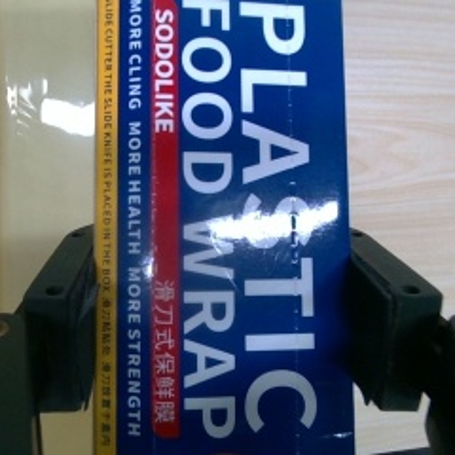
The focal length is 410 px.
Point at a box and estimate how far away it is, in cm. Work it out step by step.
Position in the image: (220, 249)
Endpoints: (97, 227), (347, 227)
Apparent size = 347 - 97 = 250 px
Actual size ≈ 5.3 cm
Distance = focal length * actual size / apparent size = 410 * 5.3 / 250 = 8.7 cm
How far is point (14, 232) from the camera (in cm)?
28.2
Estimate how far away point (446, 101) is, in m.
0.32
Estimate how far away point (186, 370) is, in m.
0.08
